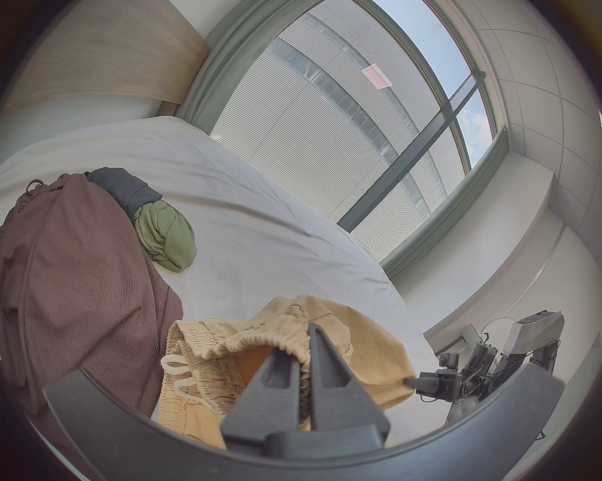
Q1. Please report the distance between the lens and pixel (264,142). Answer in a sentence.
A1. The distance from the camera to pixel (264,142) is 103.9 centimeters.

Q2. Please report the distance between the lens and pixel (261,255). Answer in a sentence.
A2. The distance from the camera to pixel (261,255) is 39.5 centimeters.

Q3. Please report the distance between the lens and pixel (357,294). Answer in a sentence.
A3. The distance from the camera to pixel (357,294) is 59.5 centimeters.

Q4. Please report the distance between the lens and pixel (423,263). Answer in a sentence.
A4. The distance from the camera to pixel (423,263) is 168.6 centimeters.

